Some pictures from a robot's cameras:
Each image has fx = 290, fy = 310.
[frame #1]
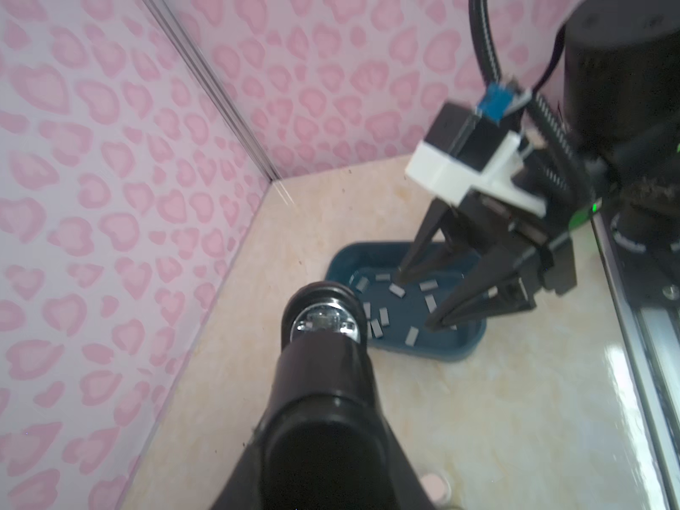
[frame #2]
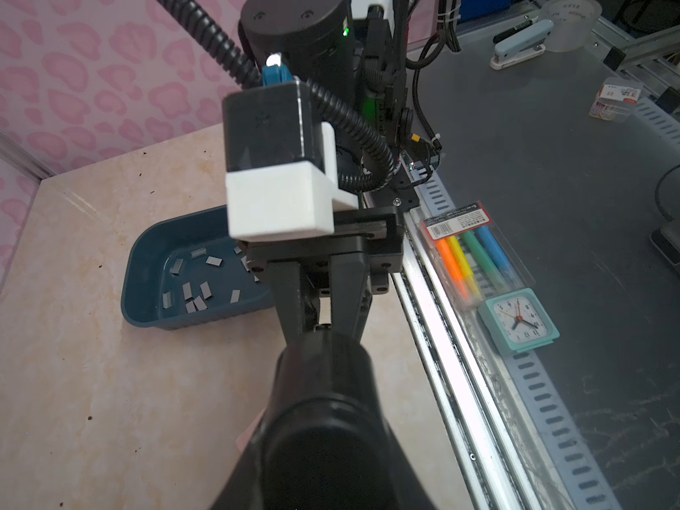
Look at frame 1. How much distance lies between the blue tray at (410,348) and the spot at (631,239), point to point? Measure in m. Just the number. 0.309
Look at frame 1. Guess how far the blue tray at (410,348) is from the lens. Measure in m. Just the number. 0.377
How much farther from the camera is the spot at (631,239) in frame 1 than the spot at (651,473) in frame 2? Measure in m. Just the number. 0.083
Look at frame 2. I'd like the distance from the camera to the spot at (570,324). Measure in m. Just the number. 0.374
